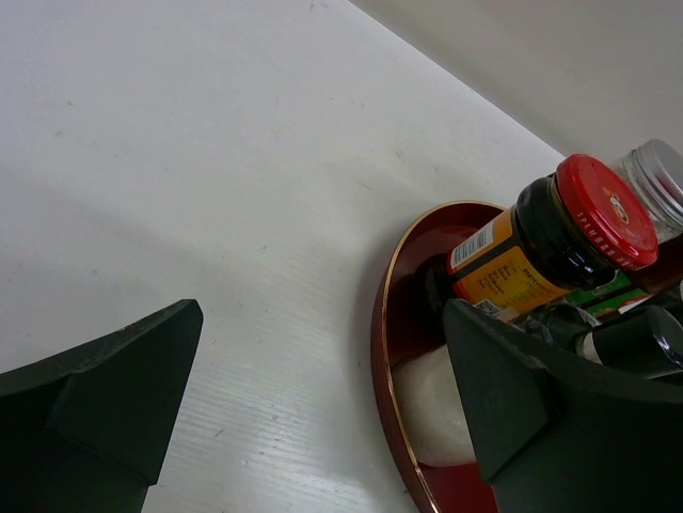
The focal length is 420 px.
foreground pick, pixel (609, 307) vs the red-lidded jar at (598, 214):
the red-lidded jar at (598, 214)
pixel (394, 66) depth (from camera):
45.4 cm
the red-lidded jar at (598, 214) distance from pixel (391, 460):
16.7 cm
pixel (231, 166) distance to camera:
27.7 cm
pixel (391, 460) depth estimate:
23.5 cm
